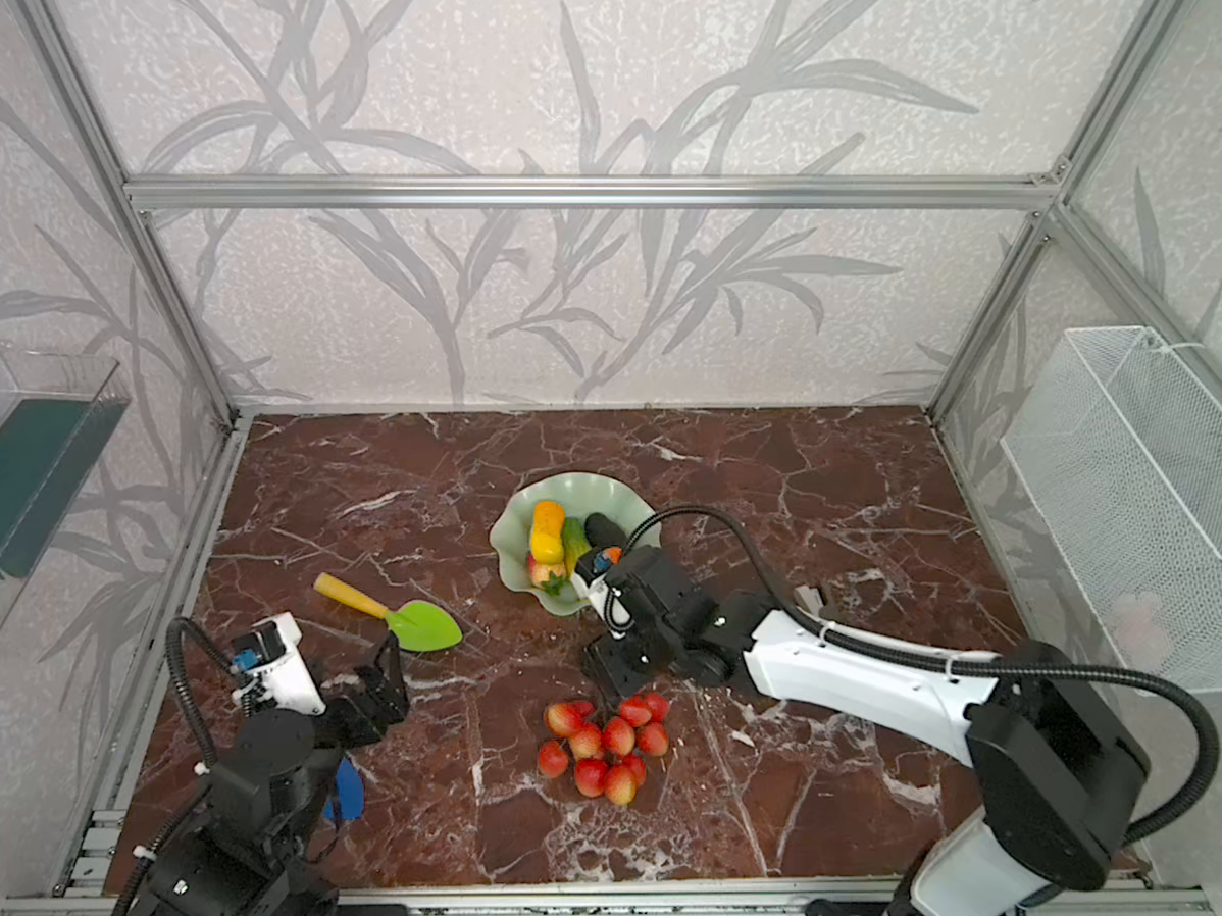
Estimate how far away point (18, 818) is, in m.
0.80
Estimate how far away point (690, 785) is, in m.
0.86
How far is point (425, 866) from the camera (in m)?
0.81
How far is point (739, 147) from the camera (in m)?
0.95
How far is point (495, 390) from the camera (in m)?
1.25
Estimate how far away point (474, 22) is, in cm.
83.3
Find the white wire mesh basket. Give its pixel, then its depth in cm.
(1168, 573), 80.2 cm
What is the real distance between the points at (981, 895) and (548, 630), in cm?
53.9
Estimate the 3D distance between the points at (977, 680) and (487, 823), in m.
0.55
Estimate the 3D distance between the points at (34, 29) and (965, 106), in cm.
105.2
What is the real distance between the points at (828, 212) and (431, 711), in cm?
83.4
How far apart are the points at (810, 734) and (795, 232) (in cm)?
66.7
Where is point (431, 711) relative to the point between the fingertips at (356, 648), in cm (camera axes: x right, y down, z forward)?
5.0, 11.4, 16.1
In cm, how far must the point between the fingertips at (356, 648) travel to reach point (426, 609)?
24.7
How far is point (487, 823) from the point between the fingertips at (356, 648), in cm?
25.9
